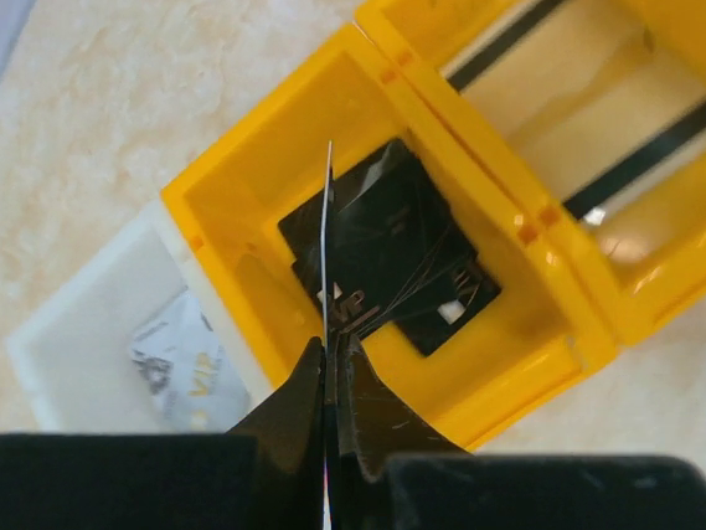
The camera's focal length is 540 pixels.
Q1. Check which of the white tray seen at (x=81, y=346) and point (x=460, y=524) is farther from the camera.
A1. white tray seen at (x=81, y=346)

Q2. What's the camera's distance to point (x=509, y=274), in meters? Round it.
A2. 0.27

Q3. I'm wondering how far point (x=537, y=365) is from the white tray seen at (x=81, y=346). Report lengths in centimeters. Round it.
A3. 24

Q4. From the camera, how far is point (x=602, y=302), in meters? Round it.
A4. 0.20

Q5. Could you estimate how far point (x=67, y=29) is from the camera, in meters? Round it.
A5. 0.40

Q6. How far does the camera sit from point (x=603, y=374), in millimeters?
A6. 254

